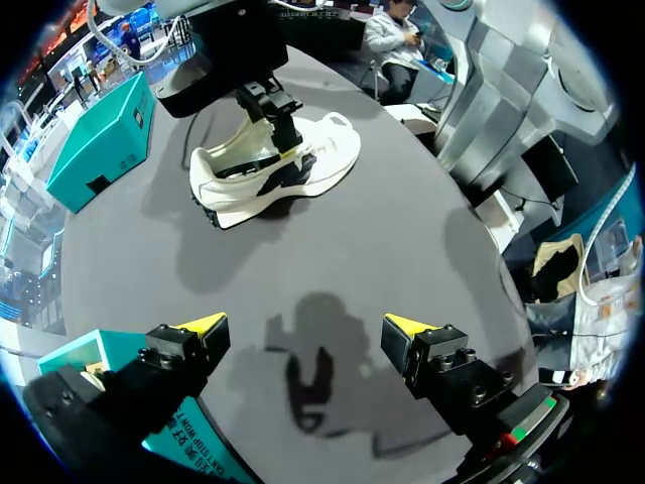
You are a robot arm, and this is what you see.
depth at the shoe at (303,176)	30.7 centimeters.
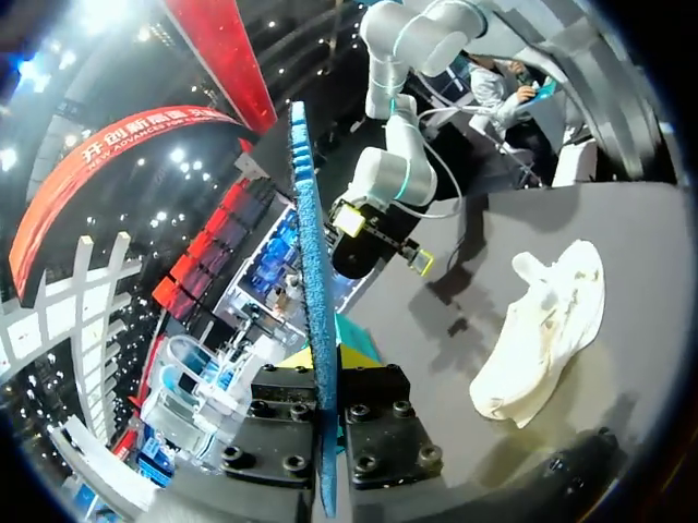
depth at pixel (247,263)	632.1 centimeters.
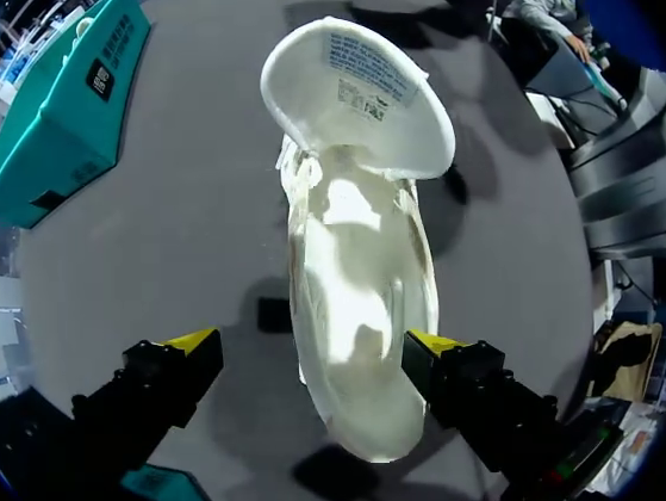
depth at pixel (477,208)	22.7 centimeters.
